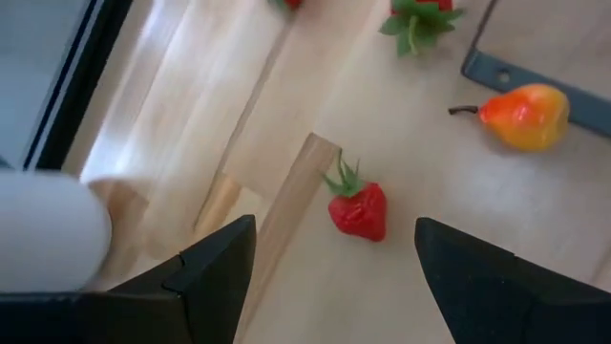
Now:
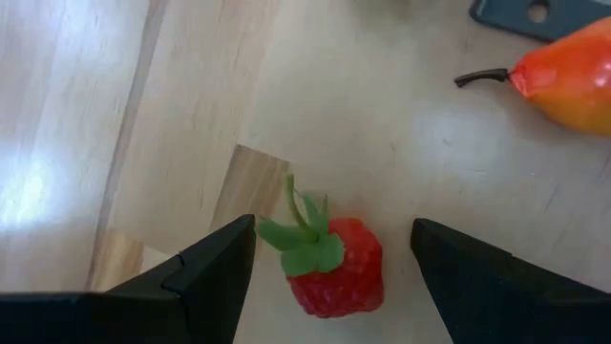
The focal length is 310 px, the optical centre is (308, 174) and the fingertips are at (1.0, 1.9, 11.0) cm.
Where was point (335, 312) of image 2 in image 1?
[353, 232]
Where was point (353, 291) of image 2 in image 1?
[367, 223]
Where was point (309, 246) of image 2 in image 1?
[344, 191]
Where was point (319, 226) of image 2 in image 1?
[352, 182]
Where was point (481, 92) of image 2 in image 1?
[464, 119]
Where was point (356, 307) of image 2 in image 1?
[367, 234]
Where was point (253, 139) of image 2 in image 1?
[321, 131]
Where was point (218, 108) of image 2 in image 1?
[301, 112]
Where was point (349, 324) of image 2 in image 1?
[362, 248]
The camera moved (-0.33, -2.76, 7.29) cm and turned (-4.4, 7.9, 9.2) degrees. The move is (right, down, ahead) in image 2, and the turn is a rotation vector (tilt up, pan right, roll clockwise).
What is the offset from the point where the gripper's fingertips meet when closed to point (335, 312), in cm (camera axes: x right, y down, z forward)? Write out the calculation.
Same point in image 1: (353, 232)
Lens distortion: small
Corrected for the turn = (353, 232) rotated by (4.4, -7.9, -9.2) degrees = (316, 203)
Disparity in y = 203 - 312 = -109 px
Pixels from centre = 203 - 174 = 29 px
Depth = (focal length × move down - pixels from centre × move ahead) / disparity = (310 × (-2.76) - 29 × 7.29) / (-109) = (-855.6 - 211.41) / (-109) = -1067.01 / (-109) = 9.8 cm
Right of the camera = (x - centre x) × depth / focal length = (335 - 308) × 9.8 / 310 = 0.9 cm
Down from the camera = (y - centre y) × depth / focal length = (312 - 174) × 9.8 / 310 = 4.4 cm
Offset = (right, down, depth) - fingertips = (0.9, 4.4, 9.8) - (1.0, 1.9, 11.0) = (-0.1, 2.5, -1.2) cm
Between the fingers? no
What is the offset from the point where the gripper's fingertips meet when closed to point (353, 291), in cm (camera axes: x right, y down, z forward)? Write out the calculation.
Same point in image 1: (367, 223)
Lens distortion: small
Corrected for the turn = (367, 223) rotated by (4.4, -7.9, -9.2) degrees = (328, 192)
Disparity in y = 192 - 291 = -99 px
Pixels from centre = 192 - 174 = 18 px
Depth = (focal length × move down - pixels from centre × move ahead) / disparity = (310 × (-2.76) - 18 × 7.29) / (-99) = (-855.6 - 131.22) / (-99) = -986.82 / (-99) = 10.0 cm
Right of the camera = (x - centre x) × depth / focal length = (353 - 308) × 10.0 / 310 = 1.5 cm
Down from the camera = (y - centre y) × depth / focal length = (291 - 174) × 10.0 / 310 = 3.8 cm
Offset = (right, down, depth) - fingertips = (1.5, 3.8, 10.0) - (1.0, 1.9, 11.0) = (0.5, 1.9, -1.0) cm
Between the fingers? maybe
